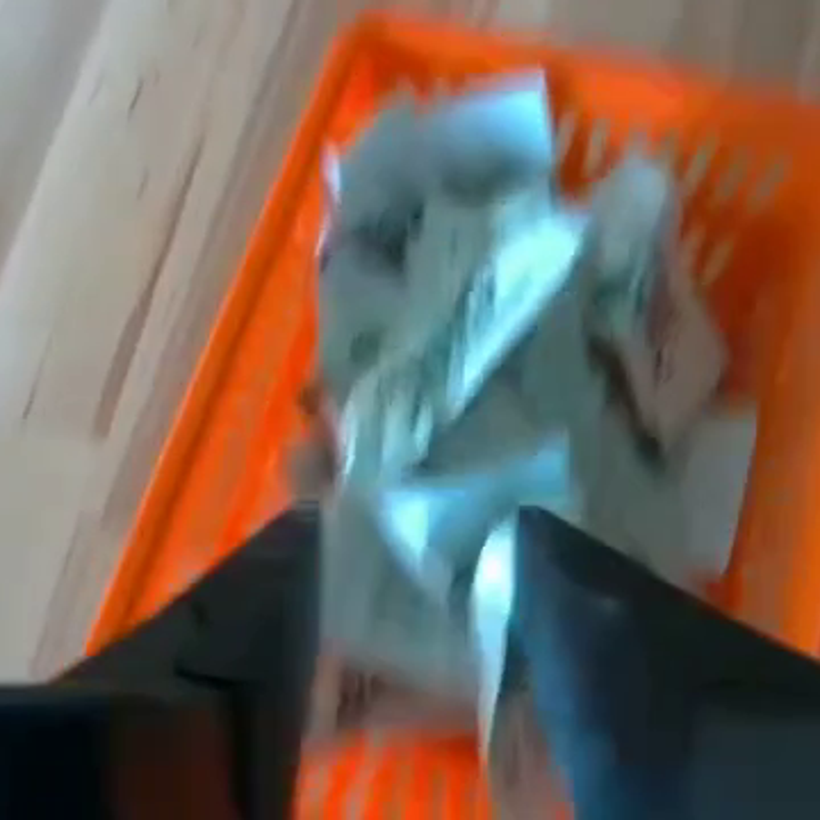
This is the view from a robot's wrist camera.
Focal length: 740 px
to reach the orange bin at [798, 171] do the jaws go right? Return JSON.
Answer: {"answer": true}
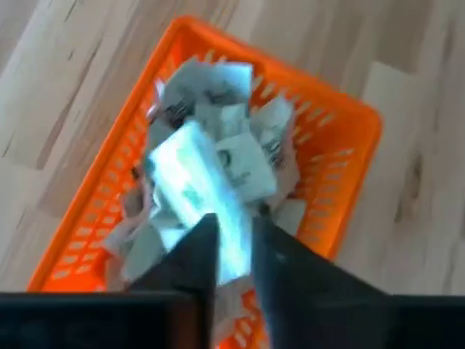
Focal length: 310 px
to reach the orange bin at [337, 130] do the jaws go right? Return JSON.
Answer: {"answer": true}
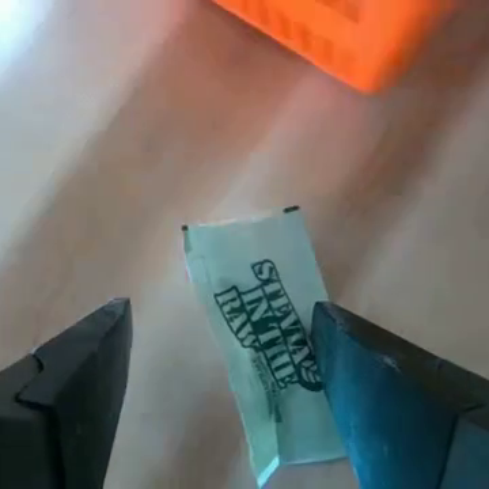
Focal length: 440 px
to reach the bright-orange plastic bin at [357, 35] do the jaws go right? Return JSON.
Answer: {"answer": true}
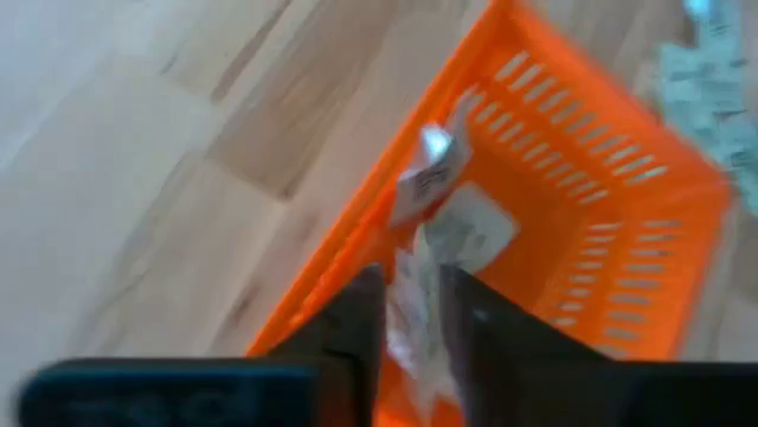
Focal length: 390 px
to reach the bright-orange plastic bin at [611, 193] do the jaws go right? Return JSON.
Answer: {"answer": true}
